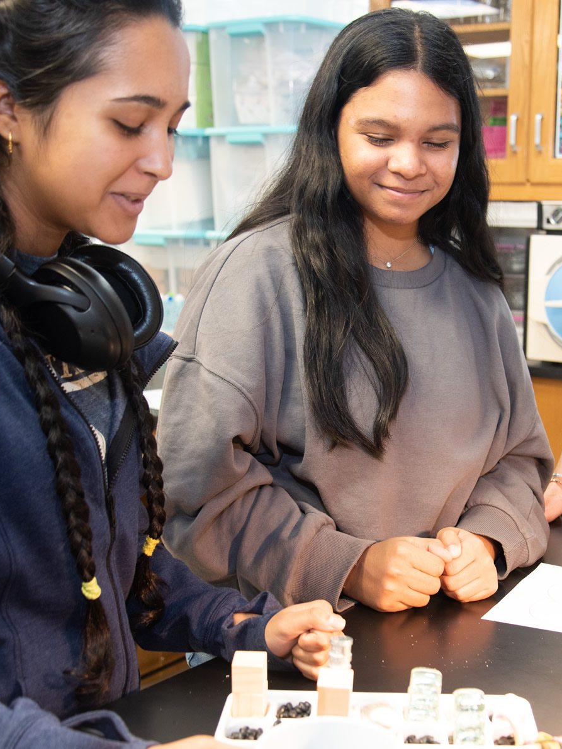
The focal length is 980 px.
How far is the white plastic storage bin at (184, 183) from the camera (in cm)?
313.1
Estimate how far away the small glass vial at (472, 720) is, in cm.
80.7
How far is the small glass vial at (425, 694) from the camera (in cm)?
83.8
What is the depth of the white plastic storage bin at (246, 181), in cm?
304.9
